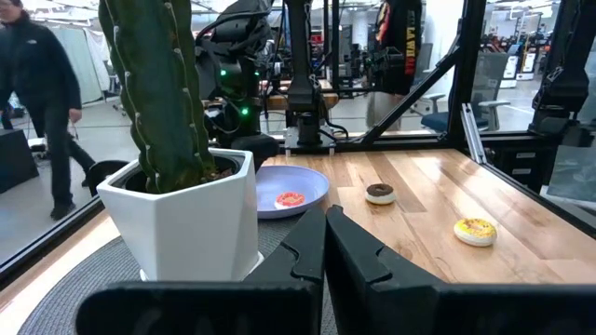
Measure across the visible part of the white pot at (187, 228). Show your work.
True size: about 12.5 cm
Edges: (116, 224), (256, 212)
Apparent size = sqrt((256 - 116)^2 + (224 - 212)^2) = 141 px
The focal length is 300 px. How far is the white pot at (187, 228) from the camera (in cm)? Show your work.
Depth = focal length * true size / apparent size = 300 * 12.5 / 141 = 26.6 cm
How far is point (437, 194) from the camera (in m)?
0.514
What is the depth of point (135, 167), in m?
0.299
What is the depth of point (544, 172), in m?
0.796
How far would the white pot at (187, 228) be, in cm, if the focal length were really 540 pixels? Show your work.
Depth = focal length * true size / apparent size = 540 * 12.5 / 141 = 47.9 cm
